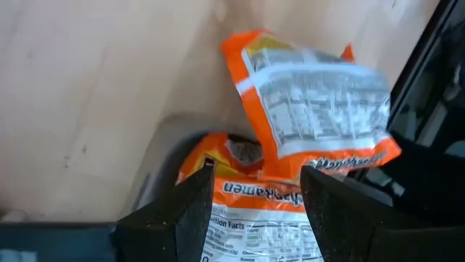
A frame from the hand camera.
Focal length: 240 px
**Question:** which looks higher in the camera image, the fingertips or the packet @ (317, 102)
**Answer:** the packet @ (317, 102)

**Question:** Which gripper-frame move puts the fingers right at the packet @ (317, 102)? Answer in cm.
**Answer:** right: 4.3 cm, up: 2.2 cm, forward: 5.2 cm

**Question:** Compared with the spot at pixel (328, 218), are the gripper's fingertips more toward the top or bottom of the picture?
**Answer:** top

